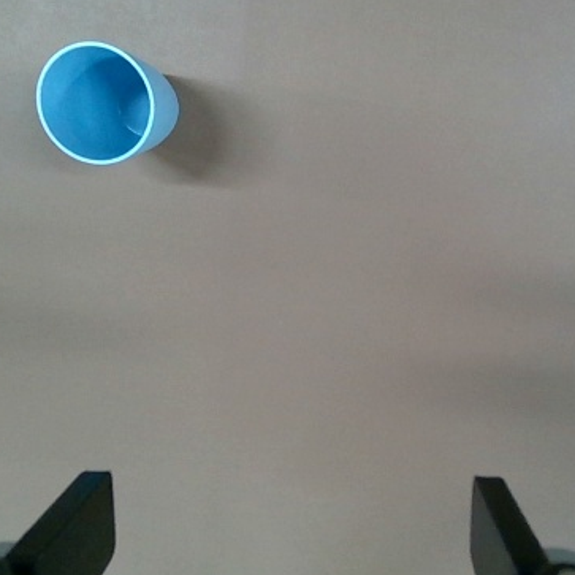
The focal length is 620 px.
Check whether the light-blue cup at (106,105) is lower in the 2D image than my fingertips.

no

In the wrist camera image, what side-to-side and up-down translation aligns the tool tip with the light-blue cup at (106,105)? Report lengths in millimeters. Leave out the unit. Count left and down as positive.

169, -148

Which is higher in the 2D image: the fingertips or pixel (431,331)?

pixel (431,331)

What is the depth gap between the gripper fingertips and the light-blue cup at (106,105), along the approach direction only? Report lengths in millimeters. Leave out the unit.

339

